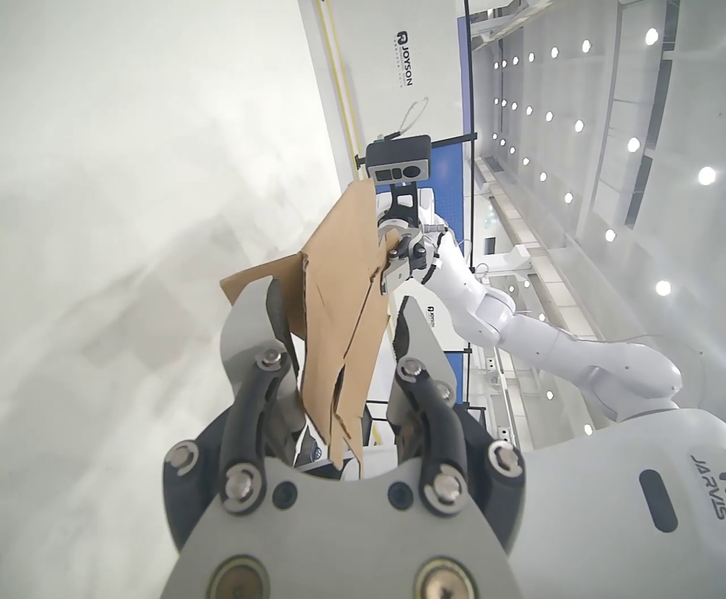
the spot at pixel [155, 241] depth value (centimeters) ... 19.4
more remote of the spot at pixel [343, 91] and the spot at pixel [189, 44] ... spot at pixel [343, 91]
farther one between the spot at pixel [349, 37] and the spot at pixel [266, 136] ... spot at pixel [349, 37]
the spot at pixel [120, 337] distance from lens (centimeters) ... 16.7
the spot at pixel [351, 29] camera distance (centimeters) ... 218.9
